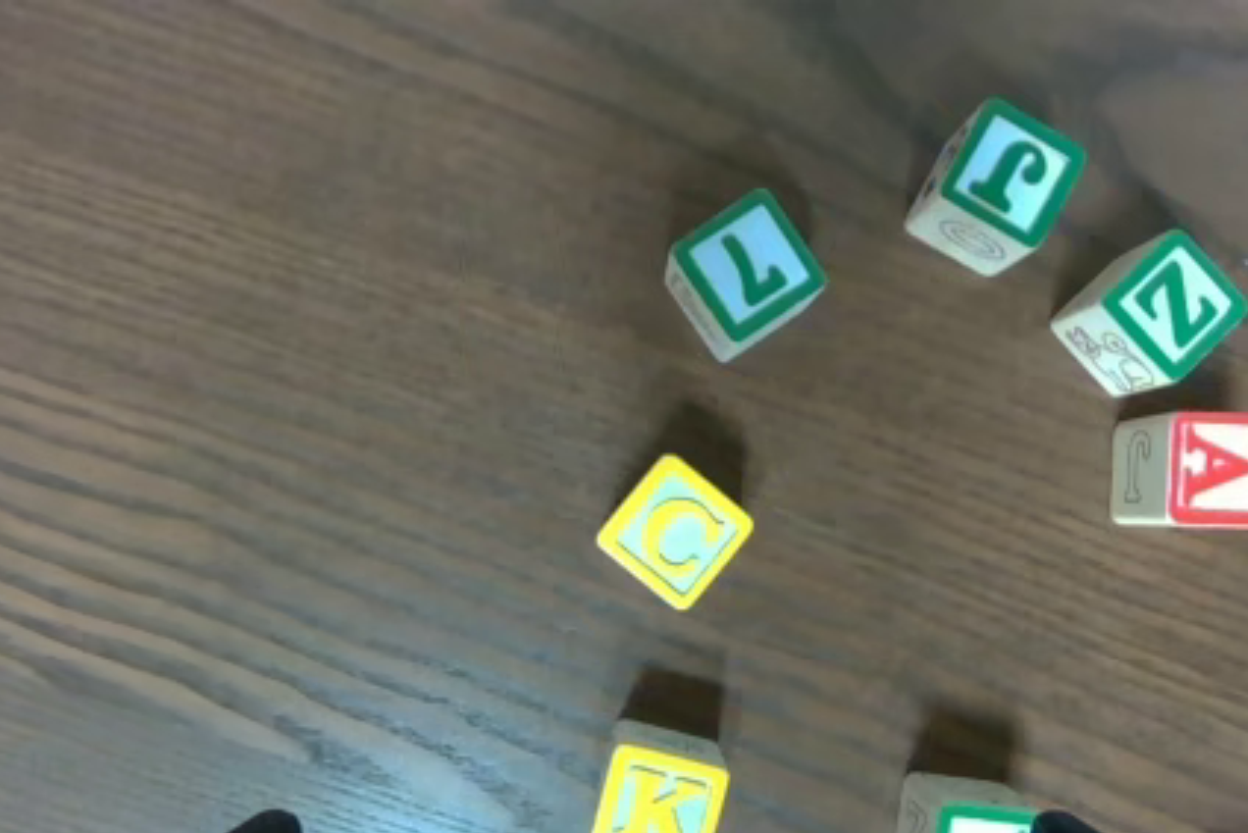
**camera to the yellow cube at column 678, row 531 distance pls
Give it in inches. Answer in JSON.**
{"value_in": 9.6}

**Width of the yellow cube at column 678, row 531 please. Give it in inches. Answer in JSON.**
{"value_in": 1.1}

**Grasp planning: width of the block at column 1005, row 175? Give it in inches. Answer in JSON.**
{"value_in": 1.3}

